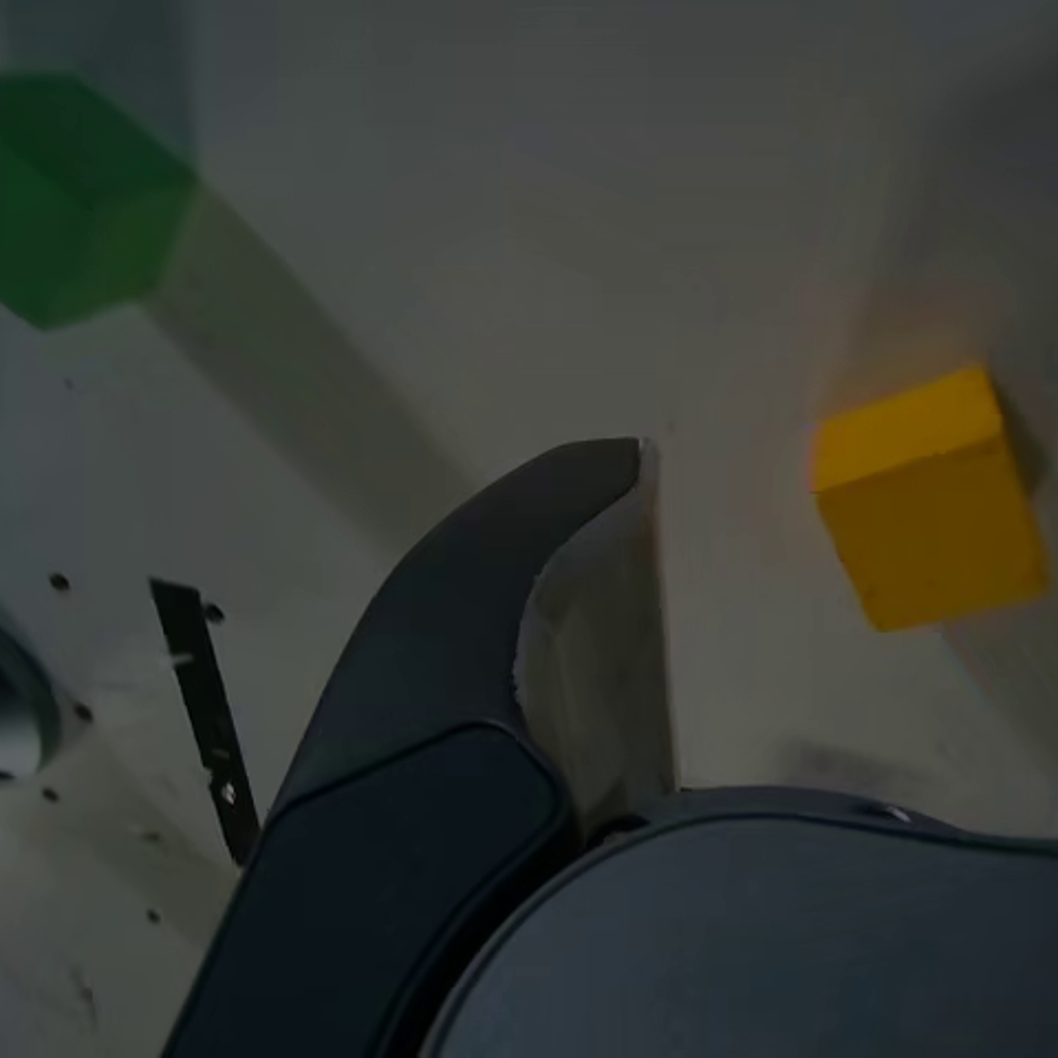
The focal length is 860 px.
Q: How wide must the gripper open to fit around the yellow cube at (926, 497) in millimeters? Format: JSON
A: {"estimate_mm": 41}
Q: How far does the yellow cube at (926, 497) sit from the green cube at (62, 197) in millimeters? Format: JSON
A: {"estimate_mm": 203}
